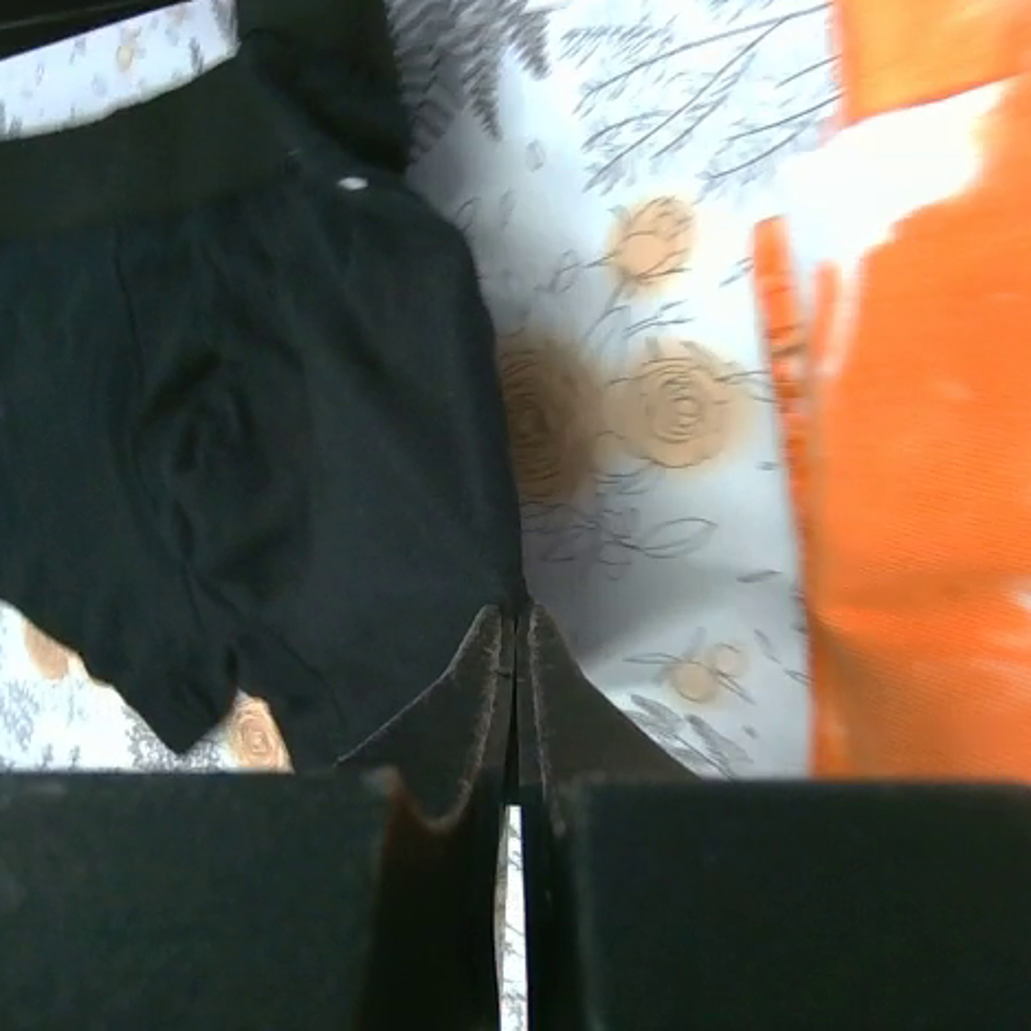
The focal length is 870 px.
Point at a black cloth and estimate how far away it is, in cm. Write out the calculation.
Pixel: (225, 348)
Edges: (160, 98), (288, 745)
Size in the image = sqrt((288 - 160)^2 + (745 - 98)^2) = 660 px
Physical size ≈ 22.1 cm
Depth = focal length * physical size / size in the image = 870 * 22.1 / 660 = 29.1 cm
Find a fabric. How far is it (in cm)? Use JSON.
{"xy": [1005, 245], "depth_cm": 11.5}
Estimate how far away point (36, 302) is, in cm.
34.8
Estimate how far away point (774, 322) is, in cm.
16.0
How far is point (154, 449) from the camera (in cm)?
32.5
